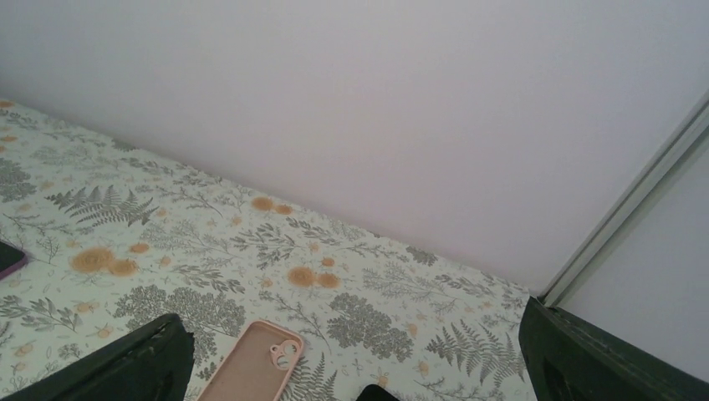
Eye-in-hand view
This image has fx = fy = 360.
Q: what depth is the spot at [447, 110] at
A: About 51.7 centimetres.
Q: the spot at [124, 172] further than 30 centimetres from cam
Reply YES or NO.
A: YES
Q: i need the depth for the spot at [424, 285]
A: Around 58.5 centimetres.
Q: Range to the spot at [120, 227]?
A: Estimated at 53.0 centimetres.
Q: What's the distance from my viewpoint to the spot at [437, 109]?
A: 52.0 centimetres, roughly.
